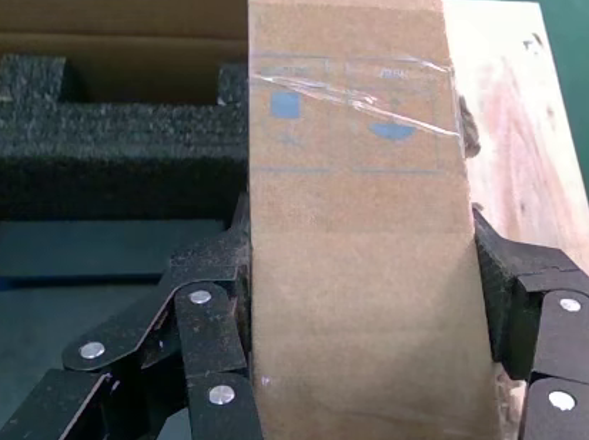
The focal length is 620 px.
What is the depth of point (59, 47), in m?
0.42
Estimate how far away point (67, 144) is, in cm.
38.3
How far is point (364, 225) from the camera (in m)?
0.14
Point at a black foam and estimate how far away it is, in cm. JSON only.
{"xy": [17, 157], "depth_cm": 37.6}
